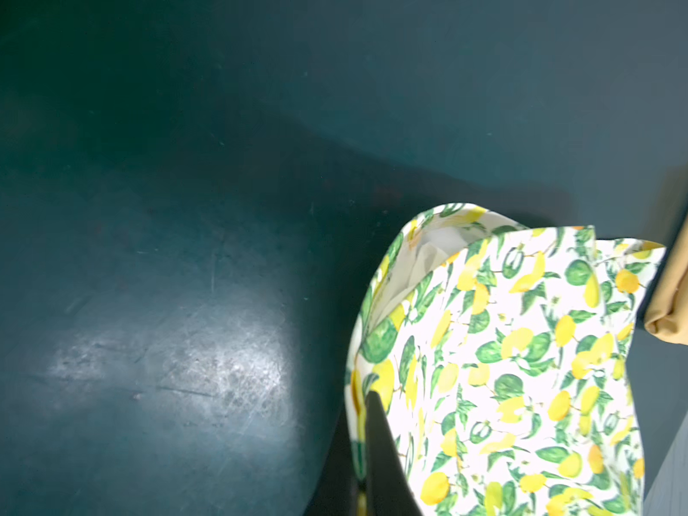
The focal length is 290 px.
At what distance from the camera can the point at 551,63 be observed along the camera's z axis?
179mm

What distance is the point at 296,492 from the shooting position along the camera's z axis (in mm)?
191

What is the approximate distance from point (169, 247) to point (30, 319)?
54 millimetres

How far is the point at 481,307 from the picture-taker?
18.4cm

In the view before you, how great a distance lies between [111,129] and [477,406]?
257 mm

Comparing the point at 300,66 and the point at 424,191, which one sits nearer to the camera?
the point at 300,66

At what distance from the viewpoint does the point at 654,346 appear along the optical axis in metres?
0.35

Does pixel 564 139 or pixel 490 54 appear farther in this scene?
pixel 564 139

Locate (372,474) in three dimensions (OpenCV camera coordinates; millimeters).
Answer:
(6, 45, 64)

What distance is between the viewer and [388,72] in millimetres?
143

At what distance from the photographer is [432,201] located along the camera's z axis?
17.2 cm

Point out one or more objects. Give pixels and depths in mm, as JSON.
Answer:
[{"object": "lemon skirt", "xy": [508, 357], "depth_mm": 206}]

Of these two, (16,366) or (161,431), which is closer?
(16,366)

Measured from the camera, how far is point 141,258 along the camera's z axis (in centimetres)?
12.6

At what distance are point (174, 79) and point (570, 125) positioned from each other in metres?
0.25

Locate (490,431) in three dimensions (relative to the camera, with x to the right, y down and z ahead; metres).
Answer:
(0.114, 0.125, 0.220)

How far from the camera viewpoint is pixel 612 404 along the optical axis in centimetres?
23.3
